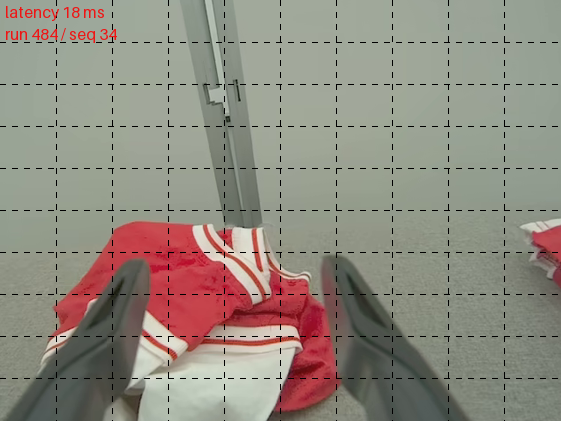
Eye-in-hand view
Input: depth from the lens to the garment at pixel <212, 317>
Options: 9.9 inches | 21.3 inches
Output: 9.9 inches
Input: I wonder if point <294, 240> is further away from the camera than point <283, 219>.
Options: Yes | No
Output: No
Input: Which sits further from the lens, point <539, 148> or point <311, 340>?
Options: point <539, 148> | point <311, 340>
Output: point <539, 148>
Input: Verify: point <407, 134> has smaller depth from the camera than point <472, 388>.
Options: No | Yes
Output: No
